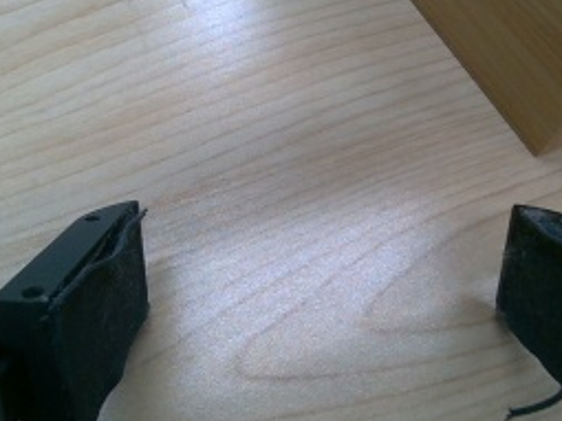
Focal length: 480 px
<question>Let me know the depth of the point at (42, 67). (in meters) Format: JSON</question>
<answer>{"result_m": 0.134}</answer>
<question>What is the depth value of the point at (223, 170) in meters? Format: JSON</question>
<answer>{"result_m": 0.119}</answer>
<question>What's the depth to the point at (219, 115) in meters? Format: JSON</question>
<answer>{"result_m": 0.127}</answer>
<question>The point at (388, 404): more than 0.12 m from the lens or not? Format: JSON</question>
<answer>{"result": false}</answer>
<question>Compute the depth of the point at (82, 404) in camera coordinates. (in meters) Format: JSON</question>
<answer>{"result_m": 0.065}</answer>
